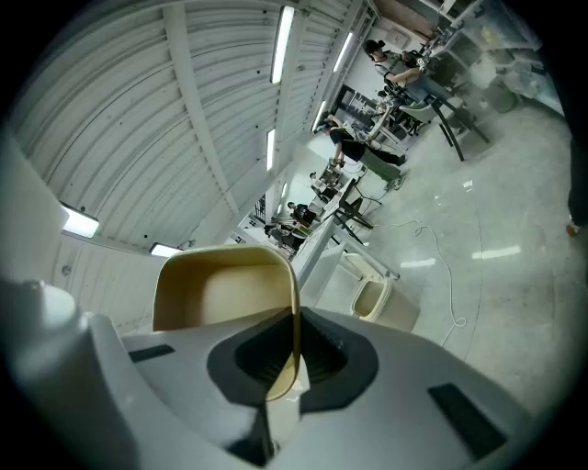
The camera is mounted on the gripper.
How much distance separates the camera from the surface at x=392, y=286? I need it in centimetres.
63.7
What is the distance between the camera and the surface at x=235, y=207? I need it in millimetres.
3786
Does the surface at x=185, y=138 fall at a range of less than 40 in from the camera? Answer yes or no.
no
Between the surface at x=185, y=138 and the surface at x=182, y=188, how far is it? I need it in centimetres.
86.5
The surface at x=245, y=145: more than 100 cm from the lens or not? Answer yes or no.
yes
